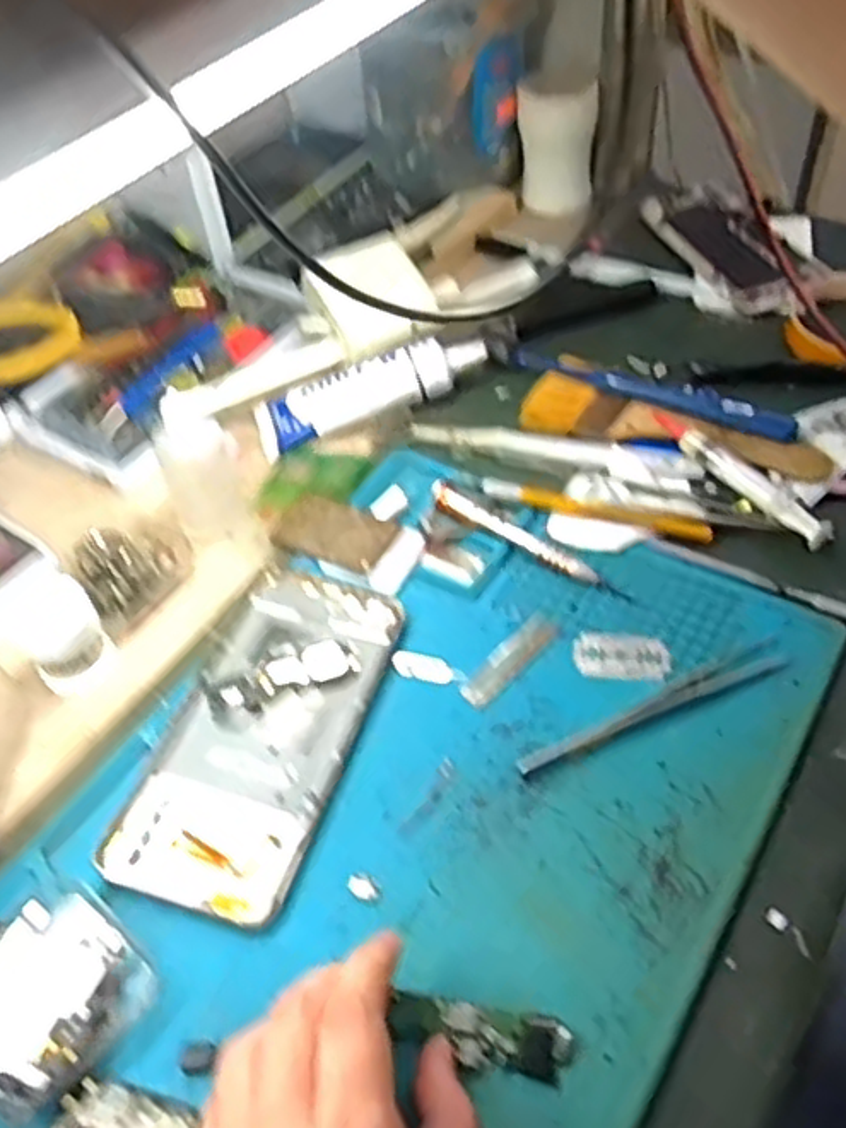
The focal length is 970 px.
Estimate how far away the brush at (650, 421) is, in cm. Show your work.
Edges: (521, 401), (830, 459)
Actual size parallel to the image plane ≈ 17.1 cm
Size in pixels = √((830 − 521)² + (459 − 401)²) = 314 px
Distance from the camera = focal length × actual size ÷ size in pixels = 970 × 17.1 ÷ 314 = 52.8 cm
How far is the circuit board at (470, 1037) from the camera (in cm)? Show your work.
Edges: (387, 1020), (575, 1054)
Actual size parallel to the image plane ≈ 6.6 cm
Size in pixels = √((575 − 387)² + (1054 − 1020)²) = 191 px
Distance from the camera = focal length × actual size ÷ size in pixels = 970 × 6.6 ÷ 191 = 33.5 cm
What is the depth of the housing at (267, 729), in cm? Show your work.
Edges: (323, 576), (175, 906)
Actual size parallel to the image plane ≈ 15.8 cm
Size in pixels = √((323 − 175)² + (906 − 576)²) = 362 px
Distance from the camera = focal length × actual size ÷ size in pixels = 970 × 15.8 ÷ 362 = 42.3 cm
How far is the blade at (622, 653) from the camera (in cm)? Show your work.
Edges: (572, 654), (672, 660)
Actual size parallel to the image plane ≈ 4.6 cm
Size in pixels = √((672 − 572)² + (660 − 654)²) = 100 px
Distance from the camera = focal length × actual size ÷ size in pixels = 970 × 4.6 ÷ 100 = 44.6 cm
